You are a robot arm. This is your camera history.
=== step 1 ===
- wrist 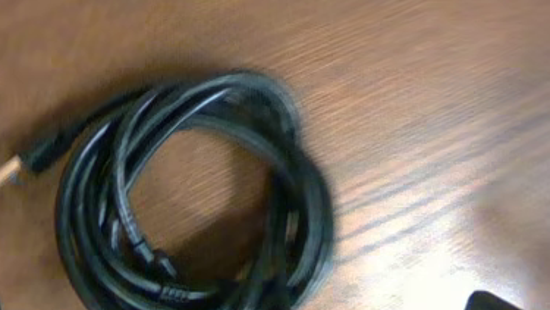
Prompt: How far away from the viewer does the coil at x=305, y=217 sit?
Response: 21.0 centimetres

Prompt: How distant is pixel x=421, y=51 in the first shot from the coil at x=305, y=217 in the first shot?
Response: 11.4 centimetres

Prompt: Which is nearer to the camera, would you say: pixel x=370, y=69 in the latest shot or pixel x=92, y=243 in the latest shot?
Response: pixel x=92, y=243 in the latest shot

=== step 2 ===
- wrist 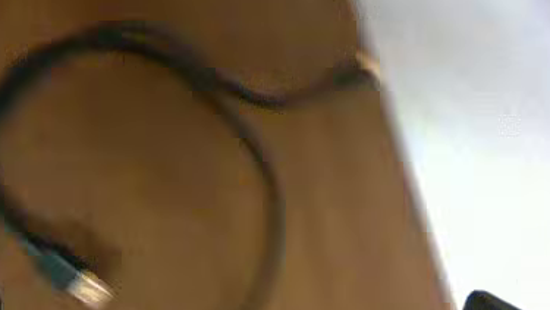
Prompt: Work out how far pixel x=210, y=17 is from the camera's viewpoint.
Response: 28.6 centimetres

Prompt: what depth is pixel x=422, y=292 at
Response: 30.7 centimetres

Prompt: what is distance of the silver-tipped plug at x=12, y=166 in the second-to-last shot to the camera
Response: 19.4 centimetres

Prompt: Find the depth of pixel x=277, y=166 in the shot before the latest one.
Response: 21.3 centimetres

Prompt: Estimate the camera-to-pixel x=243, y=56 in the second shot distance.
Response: 29.0 centimetres

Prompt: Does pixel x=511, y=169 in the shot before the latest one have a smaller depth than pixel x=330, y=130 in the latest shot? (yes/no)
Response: yes

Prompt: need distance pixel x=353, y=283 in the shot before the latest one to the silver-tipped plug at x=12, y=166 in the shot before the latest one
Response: 16.6 centimetres

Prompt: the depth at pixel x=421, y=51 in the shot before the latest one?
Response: 25.7 centimetres

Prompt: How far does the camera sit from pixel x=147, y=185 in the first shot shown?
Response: 21.1 centimetres

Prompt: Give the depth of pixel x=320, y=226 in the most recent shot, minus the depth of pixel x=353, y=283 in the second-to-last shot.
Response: 4.3 centimetres

